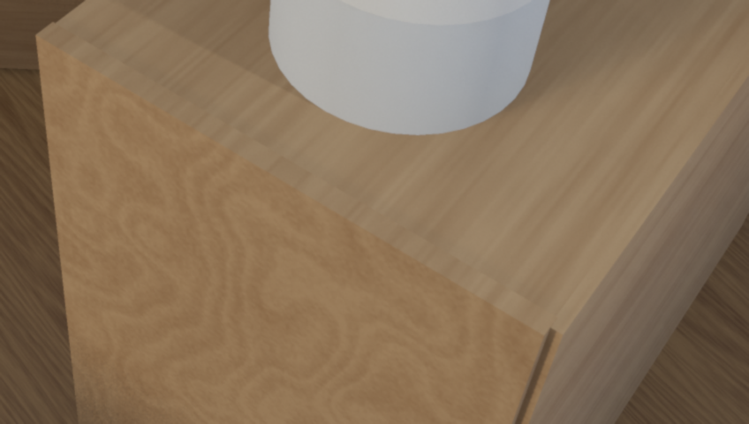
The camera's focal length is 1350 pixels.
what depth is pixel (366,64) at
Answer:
13.6 inches
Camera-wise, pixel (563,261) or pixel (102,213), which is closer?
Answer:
Pixel (563,261)
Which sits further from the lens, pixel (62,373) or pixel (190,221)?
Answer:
Pixel (62,373)
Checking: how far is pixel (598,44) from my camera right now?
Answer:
15.5 inches
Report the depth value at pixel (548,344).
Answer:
13.1 inches
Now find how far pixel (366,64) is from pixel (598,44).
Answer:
3.3 inches
